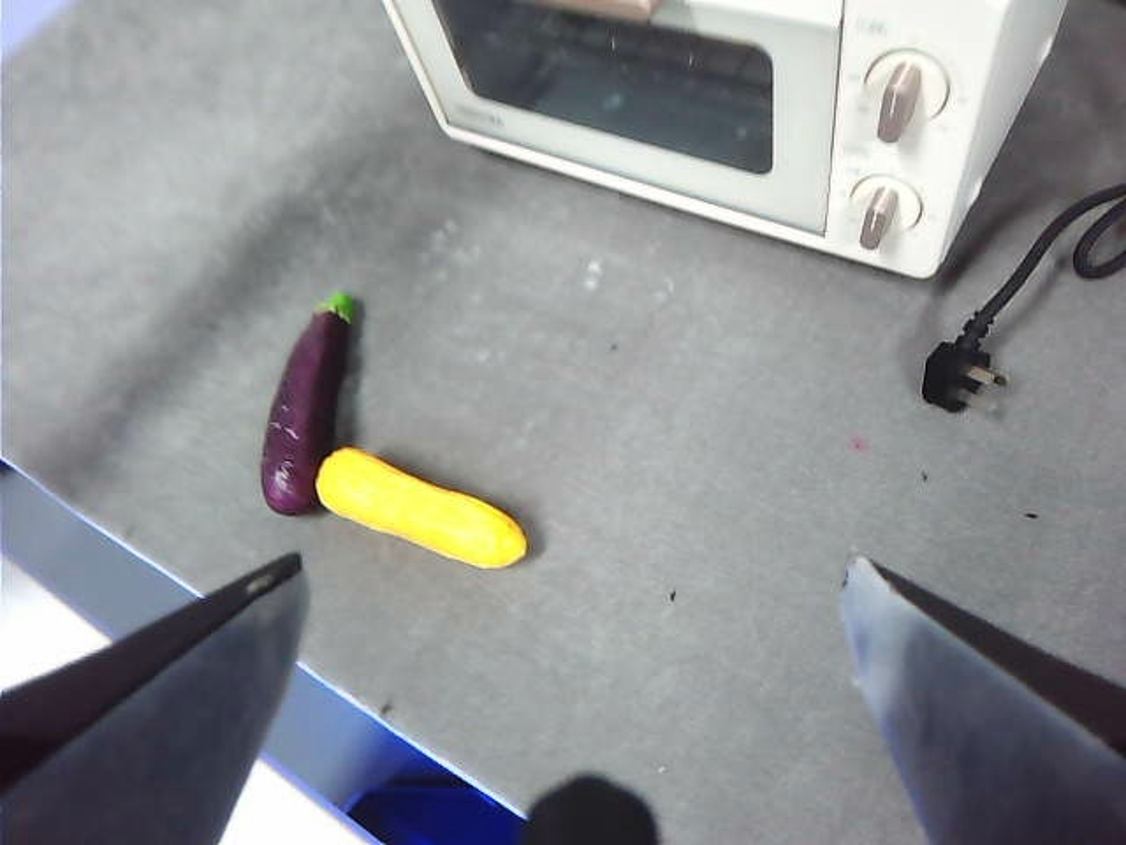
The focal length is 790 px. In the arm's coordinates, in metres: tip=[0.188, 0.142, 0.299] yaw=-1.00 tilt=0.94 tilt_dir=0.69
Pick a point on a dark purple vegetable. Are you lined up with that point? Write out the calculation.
Dark purple vegetable: pixel (303, 412)
Going straight down, the gripper lands at: (666, 797)
Error right in the picture ≈ -0.207 m
Error up in the picture ≈ 0.209 m
Picture right, in the arm's axes = (cos(yaw), sin(yaw)) = (cos(-1.00), sin(-1.00)) = (0.540, -0.841)
Picture up, in the arm's axes = (-sin(yaw), cos(yaw)) = (0.841, 0.540)
Move = error right * picture right + error up * picture up = -0.207 * (0.540, -0.841) + 0.209 * (0.841, 0.540) = (0.064, 0.287) m
Target = tip + move = (0.188, 0.142) + (0.064, 0.287) = (0.252, 0.429) m
Length of the move = sqrt(0.064^2 + 0.287^2) = 0.294 m
Lined up (within 0.02 m)? 0.294 >= 0.02, so no
